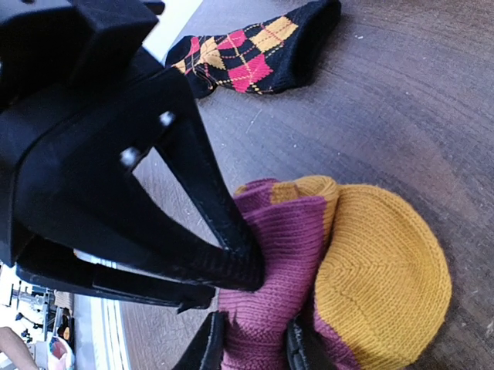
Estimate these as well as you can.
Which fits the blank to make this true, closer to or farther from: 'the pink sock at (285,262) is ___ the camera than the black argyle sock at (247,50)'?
closer to

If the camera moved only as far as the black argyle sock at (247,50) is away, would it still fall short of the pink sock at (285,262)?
no

